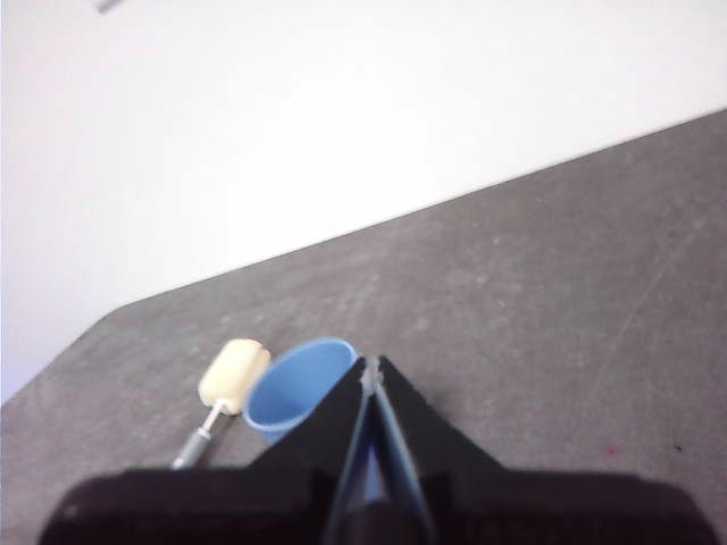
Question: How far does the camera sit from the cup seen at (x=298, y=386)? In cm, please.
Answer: 37.0 centimetres or so.

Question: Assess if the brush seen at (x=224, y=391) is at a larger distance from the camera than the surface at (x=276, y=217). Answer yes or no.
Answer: No

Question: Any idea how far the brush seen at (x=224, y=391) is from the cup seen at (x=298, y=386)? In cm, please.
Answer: Approximately 18.1 centimetres.

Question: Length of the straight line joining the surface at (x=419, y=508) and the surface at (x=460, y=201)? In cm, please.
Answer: Best guess: 73.4 centimetres.

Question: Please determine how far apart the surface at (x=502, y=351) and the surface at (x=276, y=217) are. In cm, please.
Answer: Roughly 55.7 centimetres.

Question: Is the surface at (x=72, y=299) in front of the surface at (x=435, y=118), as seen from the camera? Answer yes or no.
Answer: No

